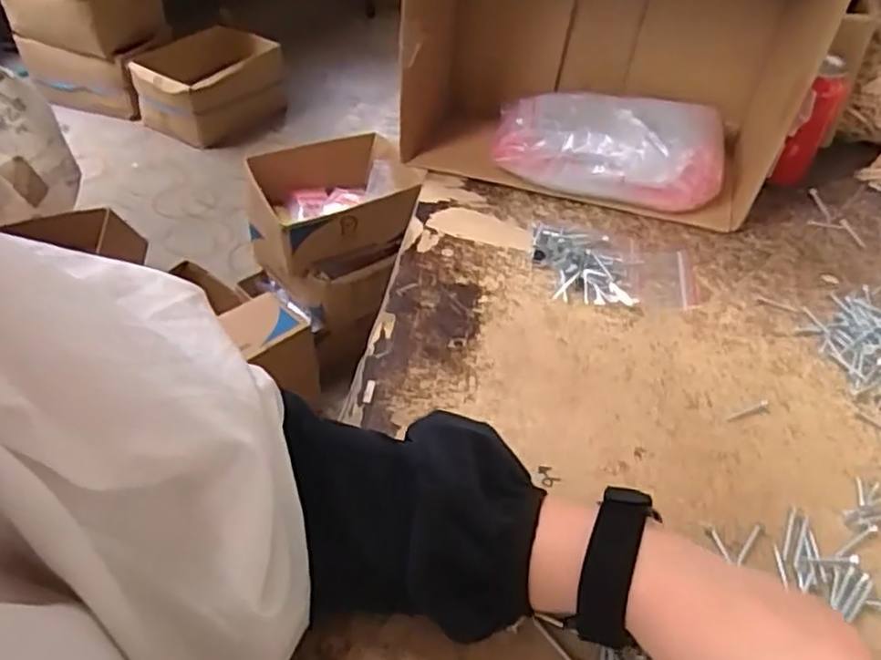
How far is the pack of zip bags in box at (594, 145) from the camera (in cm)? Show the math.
Opposite edges: (494, 136), (724, 165)
True size ≈ 21.4 cm
Apparent size = √((724 − 494)² + (165 − 136)²) = 232 px
Focal length ≈ 710 px
Distance from the camera = focal length × true size / apparent size = 710 × 21.4 / 232 = 65.5 cm
